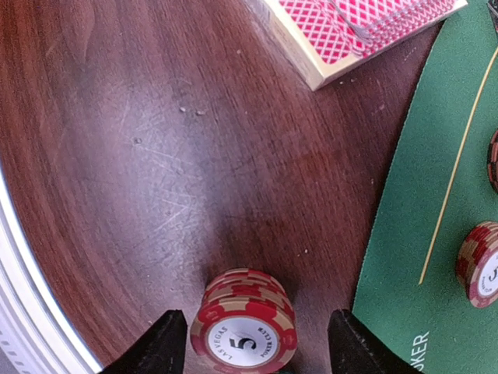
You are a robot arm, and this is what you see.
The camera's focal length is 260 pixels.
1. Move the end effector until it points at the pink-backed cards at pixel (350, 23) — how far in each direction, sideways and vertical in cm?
Right by 2.8 cm and up by 10.6 cm
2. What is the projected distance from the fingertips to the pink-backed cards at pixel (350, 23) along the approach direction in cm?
Approx. 1.9 cm
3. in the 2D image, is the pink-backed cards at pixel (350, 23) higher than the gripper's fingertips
Yes
